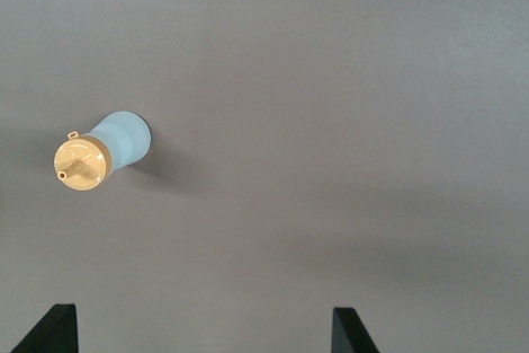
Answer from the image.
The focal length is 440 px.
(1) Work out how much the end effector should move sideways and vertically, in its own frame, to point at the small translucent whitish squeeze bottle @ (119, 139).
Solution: left: 0.118 metres / up: 0.042 metres
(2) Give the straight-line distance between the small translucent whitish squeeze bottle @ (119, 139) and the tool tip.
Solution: roughly 0.358 metres
